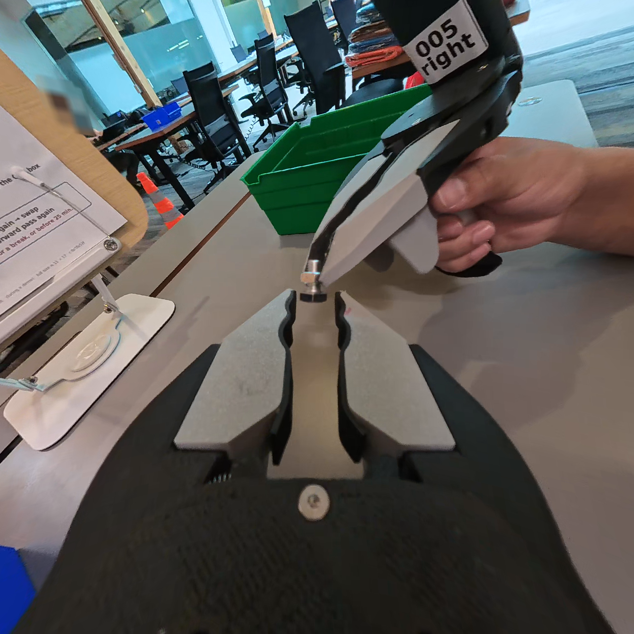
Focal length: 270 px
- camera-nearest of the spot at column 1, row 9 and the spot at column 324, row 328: the spot at column 324, row 328
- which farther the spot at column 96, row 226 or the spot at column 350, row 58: the spot at column 350, row 58
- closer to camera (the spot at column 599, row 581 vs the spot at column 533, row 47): the spot at column 599, row 581
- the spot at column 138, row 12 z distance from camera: 4.98 m
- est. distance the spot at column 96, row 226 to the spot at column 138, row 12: 7.94 m
